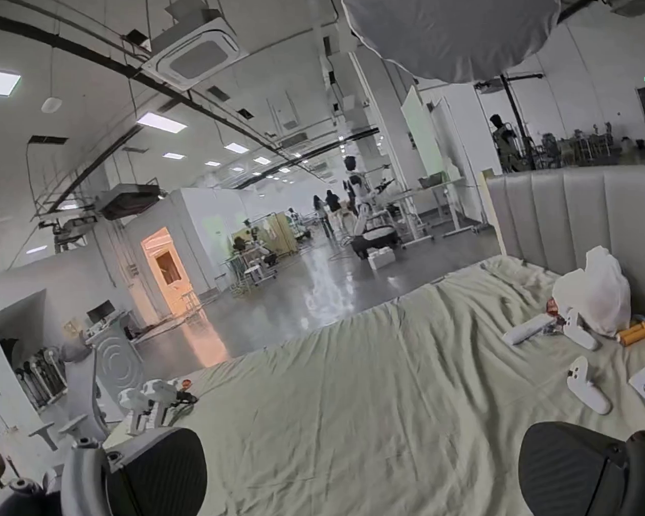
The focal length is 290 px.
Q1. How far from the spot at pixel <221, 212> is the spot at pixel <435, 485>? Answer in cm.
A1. 808.2cm.

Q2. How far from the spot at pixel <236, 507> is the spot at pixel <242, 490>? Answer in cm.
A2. 4.8cm.

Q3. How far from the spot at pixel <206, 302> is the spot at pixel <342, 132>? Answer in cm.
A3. 548.8cm.

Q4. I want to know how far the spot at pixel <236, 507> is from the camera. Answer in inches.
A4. 17.5in.

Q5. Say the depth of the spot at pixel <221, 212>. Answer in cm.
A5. 769.4cm.

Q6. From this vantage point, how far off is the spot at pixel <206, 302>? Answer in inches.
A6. 267.3in.

